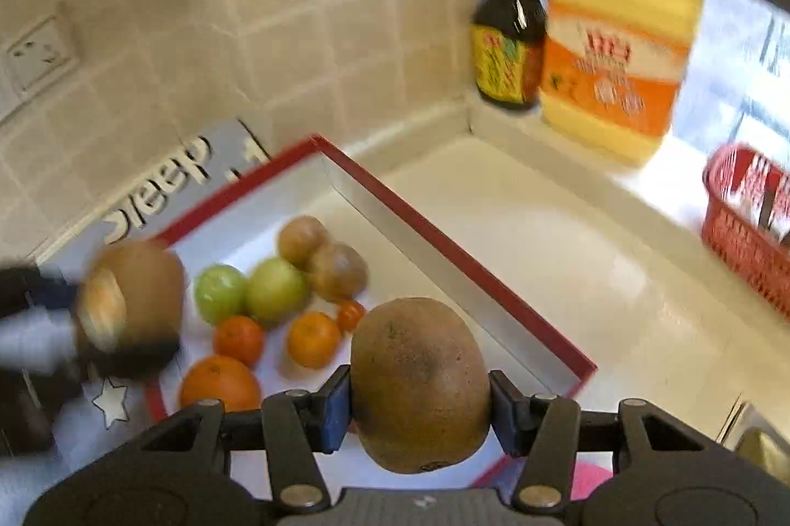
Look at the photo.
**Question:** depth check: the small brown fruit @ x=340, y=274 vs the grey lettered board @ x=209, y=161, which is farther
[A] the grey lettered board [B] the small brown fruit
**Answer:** A

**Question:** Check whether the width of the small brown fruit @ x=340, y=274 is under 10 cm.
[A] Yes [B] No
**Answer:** A

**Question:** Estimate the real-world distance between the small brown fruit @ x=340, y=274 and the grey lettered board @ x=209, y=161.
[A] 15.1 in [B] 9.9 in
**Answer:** B

